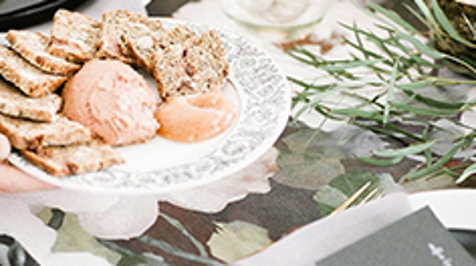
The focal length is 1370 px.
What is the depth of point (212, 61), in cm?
92.1
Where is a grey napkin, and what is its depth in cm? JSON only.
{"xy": [315, 248], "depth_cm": 79.2}
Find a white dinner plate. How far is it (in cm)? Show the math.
Pixel: (200, 156)
Edge pixels: (57, 186), (287, 87)
Size in pixels = √((287 - 57)² + (186 - 87)²) = 250 px
Actual size ≈ 15.8 cm
Distance from the camera = focal length × actual size / size in pixels = 1370 × 15.8 / 250 = 86.6 cm
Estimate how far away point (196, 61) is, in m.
0.921
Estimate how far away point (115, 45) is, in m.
0.937
